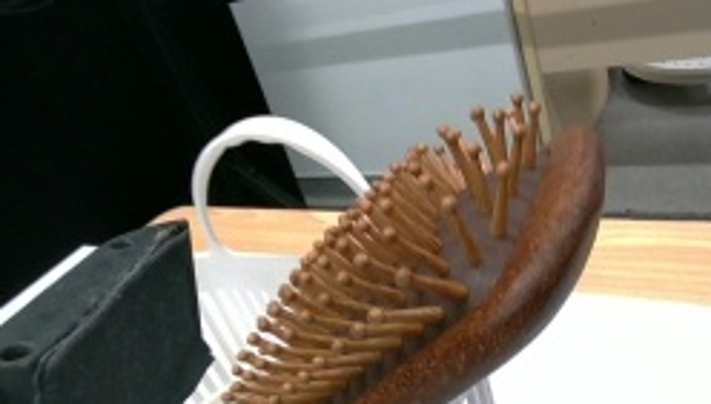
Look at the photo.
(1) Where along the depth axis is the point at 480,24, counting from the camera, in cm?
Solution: approximately 134.6 cm
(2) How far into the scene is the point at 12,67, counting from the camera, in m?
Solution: approximately 1.347 m
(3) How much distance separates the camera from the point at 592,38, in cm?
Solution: approximately 127.0 cm
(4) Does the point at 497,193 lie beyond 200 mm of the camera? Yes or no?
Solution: no
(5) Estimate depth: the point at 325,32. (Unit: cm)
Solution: approximately 155.2 cm
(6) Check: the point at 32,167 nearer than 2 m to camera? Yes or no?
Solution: yes
